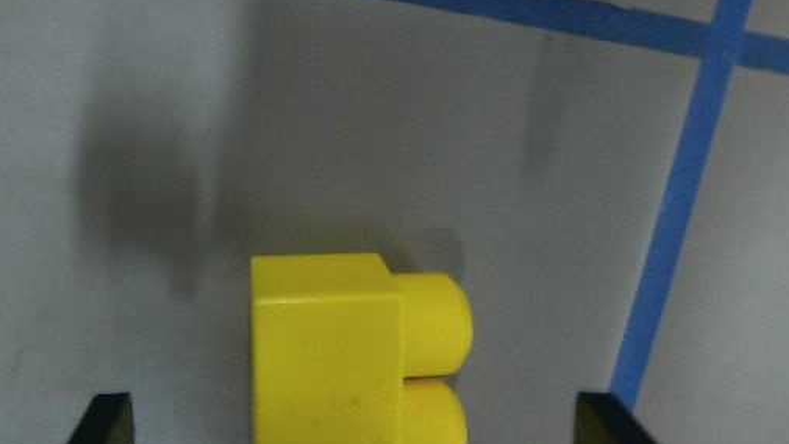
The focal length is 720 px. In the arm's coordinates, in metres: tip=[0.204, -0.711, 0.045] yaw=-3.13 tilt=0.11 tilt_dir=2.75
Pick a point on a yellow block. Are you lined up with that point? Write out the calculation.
Yellow block: pixel (346, 430)
Where the gripper would land: (344, 361)
Gap right in the image ~ 0.001 m
Gap up in the image ~ -0.019 m
Image right, in the arm's axes = (cos(yaw), sin(yaw)) = (cos(-3.13), sin(-3.13)) = (-1.000, -0.012)
Image up, in the arm's axes = (-sin(yaw), cos(yaw)) = (0.012, -1.000)
Move = gap right * image right + gap up * image up = 0.001 * (-1.000, -0.012) + (-0.019) * (0.012, -1.000) = (-0.001, 0.019) m
Target = tip + move = (0.204, -0.711) + (-0.001, 0.019) = (0.203, -0.692) m
Distance to move = sqrt((-0.001)**2 + 0.019**2) = 0.019 m
Lined up (within 0.02 m)? 0.019 < 0.02, so yes
